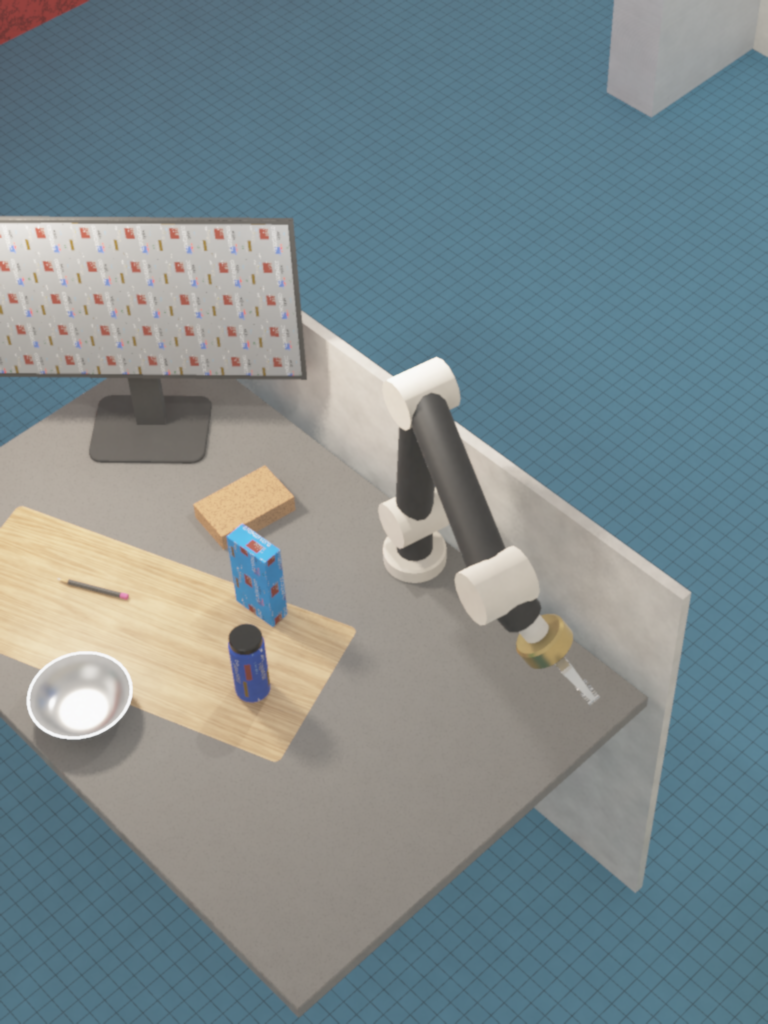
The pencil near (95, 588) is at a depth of 10.3 ft.
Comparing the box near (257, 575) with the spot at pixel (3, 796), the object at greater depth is the spot at pixel (3, 796).
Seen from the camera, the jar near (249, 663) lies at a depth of 9.5 ft.
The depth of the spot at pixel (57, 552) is 10.6 ft.
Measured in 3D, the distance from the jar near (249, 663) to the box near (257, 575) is 0.6 ft.
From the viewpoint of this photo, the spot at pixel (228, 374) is 10.7 ft away.
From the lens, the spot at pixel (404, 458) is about 9.6 ft away.
